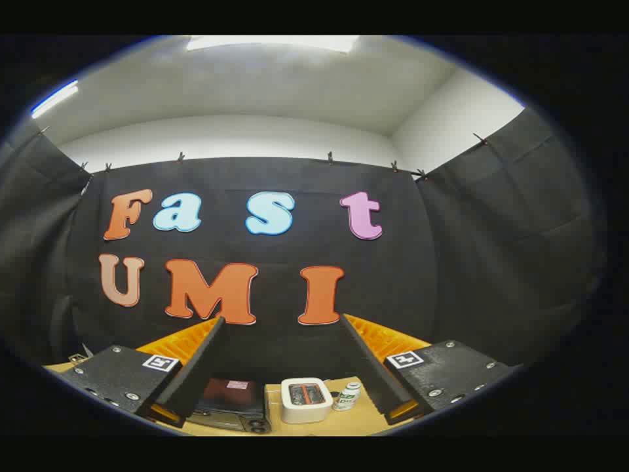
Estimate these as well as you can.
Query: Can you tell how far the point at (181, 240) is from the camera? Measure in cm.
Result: 69.9 centimetres
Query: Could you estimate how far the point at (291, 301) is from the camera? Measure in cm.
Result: 70.5 centimetres
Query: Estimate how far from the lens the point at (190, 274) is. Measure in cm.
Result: 65.9 centimetres
